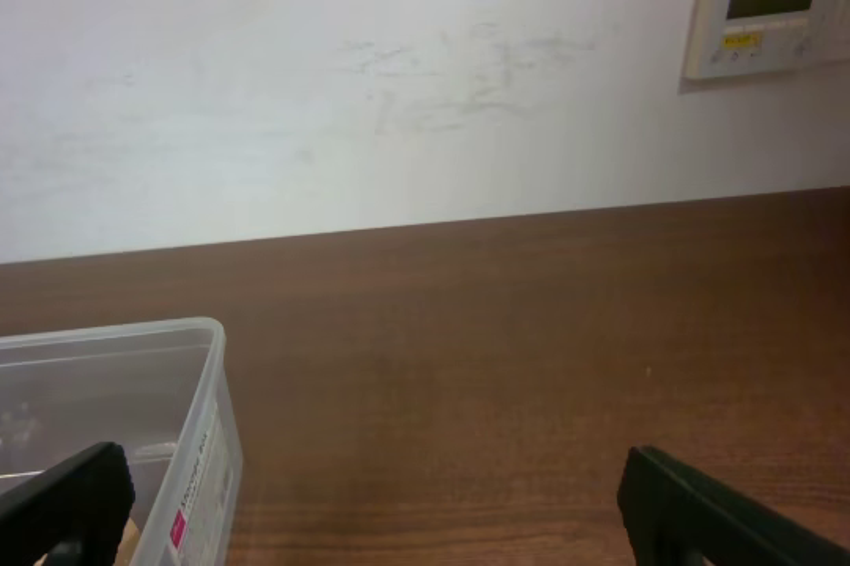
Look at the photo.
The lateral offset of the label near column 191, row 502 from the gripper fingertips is 2.9in to the left.
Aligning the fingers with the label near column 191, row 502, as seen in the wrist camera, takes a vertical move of 3.8in down.
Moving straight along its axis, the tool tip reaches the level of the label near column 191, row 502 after 3.1in.
